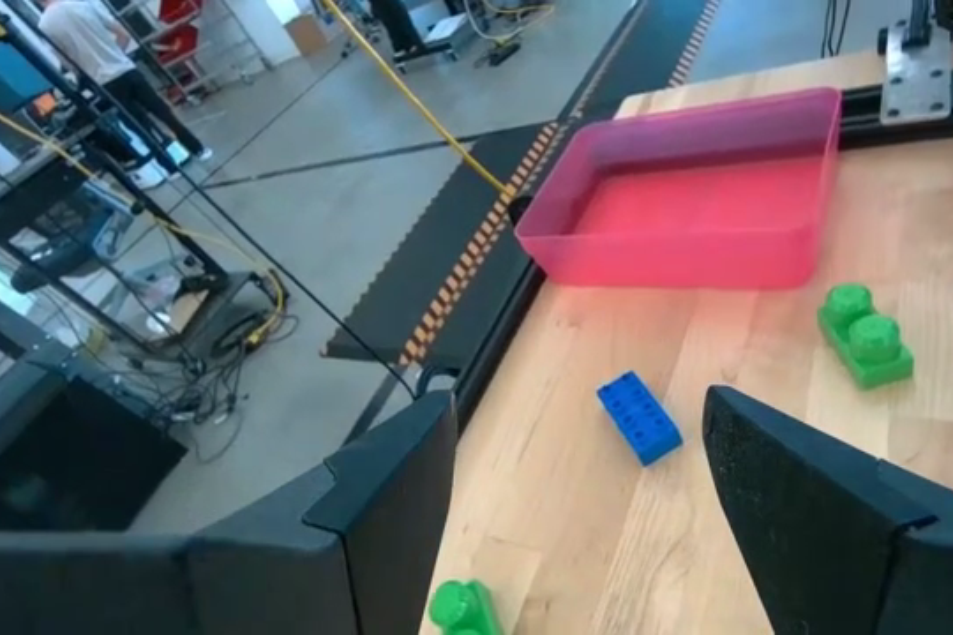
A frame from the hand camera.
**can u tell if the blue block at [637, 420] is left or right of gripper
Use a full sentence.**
From the hand's current position, the blue block at [637, 420] is to the right.

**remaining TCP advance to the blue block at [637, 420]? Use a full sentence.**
In the gripper's forward direction, the gap from the tips to the blue block at [637, 420] measures 248 mm.

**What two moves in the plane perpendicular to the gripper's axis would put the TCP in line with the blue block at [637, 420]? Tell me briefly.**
Move 66 mm to the right and 140 mm down.

